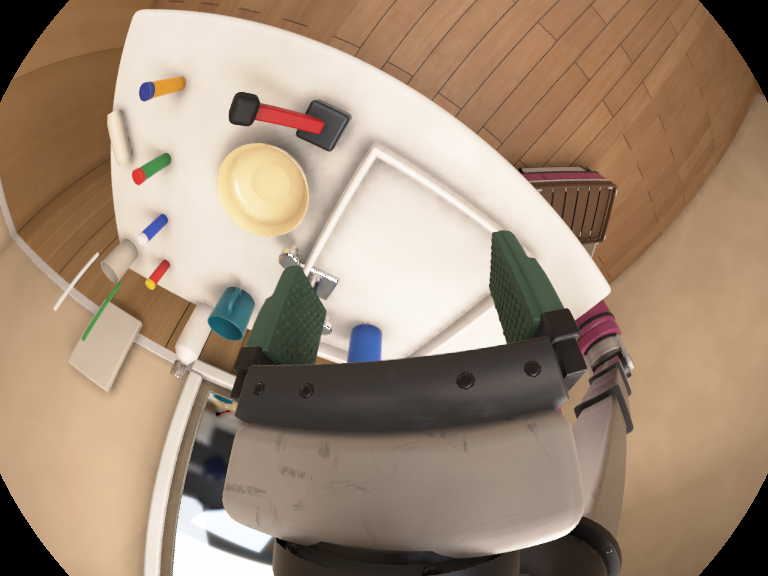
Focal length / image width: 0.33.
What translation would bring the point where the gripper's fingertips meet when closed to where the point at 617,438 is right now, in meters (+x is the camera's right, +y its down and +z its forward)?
(0.226, 0.157, 0.017)

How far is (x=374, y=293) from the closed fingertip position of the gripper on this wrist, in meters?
0.385

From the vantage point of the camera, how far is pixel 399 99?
26.6cm

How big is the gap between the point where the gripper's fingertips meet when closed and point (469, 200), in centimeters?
29.4

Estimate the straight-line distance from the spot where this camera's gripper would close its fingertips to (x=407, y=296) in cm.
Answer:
38.9

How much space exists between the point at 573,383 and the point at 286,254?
0.393 meters

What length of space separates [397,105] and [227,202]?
0.938 ft

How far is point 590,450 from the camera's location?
132mm

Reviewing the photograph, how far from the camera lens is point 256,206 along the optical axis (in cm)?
36.7

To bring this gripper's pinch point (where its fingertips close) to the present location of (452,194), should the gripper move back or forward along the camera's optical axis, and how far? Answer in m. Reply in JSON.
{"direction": "forward", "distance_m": 0.203}

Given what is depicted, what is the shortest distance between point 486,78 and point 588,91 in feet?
1.884

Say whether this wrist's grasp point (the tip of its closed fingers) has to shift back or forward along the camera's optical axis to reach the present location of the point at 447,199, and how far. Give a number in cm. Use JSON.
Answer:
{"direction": "forward", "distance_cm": 20.0}

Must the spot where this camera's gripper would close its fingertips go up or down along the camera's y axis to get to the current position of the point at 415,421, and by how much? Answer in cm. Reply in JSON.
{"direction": "down", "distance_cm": 3.7}

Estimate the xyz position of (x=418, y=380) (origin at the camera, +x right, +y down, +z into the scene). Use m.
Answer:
(0.009, 0.023, 0.062)

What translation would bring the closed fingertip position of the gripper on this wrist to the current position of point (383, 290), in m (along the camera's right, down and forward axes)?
(-0.009, 0.011, 0.377)

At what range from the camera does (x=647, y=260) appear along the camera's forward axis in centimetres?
128.4

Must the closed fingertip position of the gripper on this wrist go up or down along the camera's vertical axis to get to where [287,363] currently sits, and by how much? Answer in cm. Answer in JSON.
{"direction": "down", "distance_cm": 3.8}

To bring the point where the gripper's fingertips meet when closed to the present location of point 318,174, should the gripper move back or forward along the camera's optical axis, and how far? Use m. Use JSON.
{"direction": "forward", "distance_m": 0.213}

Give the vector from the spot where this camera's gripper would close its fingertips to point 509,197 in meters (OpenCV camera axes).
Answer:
(0.190, -0.136, 0.223)

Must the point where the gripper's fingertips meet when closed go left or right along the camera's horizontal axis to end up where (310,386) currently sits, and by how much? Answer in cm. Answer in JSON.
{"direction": "left", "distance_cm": 2.8}
